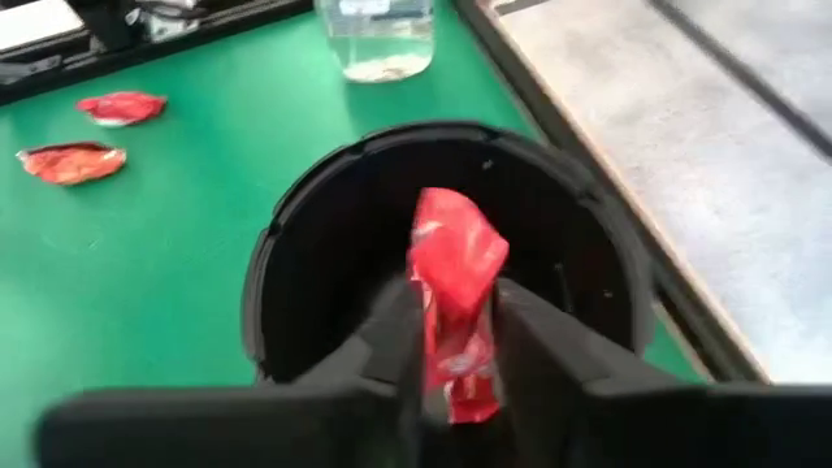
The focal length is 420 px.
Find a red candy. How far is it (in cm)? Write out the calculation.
Position in the image: (120, 109)
Edges: (121, 92), (121, 125)
Apparent size = 125 - 92 = 33 px
Physical size ≈ 3.2 cm
Depth = focal length × physical size / apparent size = 420 × 3.2 / 33 = 40.7 cm
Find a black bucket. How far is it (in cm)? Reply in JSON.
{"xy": [328, 259], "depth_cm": 24.6}
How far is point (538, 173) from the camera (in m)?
0.224
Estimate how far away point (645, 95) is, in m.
1.464
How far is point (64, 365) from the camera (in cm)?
31.3
